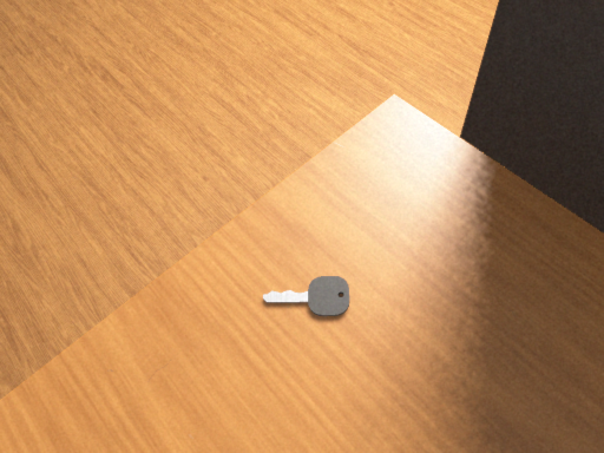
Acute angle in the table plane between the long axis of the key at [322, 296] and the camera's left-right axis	1 degree
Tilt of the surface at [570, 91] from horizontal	90 degrees
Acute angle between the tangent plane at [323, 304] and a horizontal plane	0 degrees
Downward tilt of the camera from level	60 degrees
